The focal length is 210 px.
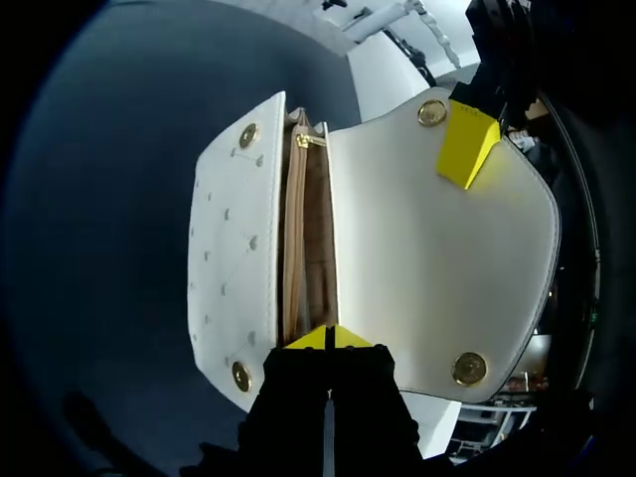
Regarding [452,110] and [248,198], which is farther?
[248,198]

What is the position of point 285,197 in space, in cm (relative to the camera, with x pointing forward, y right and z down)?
(10.2, -2.2, -2.5)

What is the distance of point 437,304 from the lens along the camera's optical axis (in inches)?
3.92

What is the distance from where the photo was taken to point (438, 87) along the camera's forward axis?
8.9 cm

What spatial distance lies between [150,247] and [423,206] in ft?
0.725

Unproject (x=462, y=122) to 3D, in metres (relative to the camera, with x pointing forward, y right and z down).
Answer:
(0.072, 0.063, -0.059)

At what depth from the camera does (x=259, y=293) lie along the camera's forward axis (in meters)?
0.095

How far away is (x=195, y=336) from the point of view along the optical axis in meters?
0.149

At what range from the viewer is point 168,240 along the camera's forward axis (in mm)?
157

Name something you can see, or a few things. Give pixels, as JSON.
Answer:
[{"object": "open pocket", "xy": [309, 239]}]

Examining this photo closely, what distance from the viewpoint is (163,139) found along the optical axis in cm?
15.1

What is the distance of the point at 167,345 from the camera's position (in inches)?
5.52

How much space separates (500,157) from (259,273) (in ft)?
0.442

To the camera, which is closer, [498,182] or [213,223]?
[498,182]

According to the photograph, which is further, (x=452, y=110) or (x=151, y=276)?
(x=151, y=276)

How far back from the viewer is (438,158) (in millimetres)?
92

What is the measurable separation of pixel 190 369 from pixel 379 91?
0.580 meters

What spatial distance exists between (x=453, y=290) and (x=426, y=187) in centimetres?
5.7
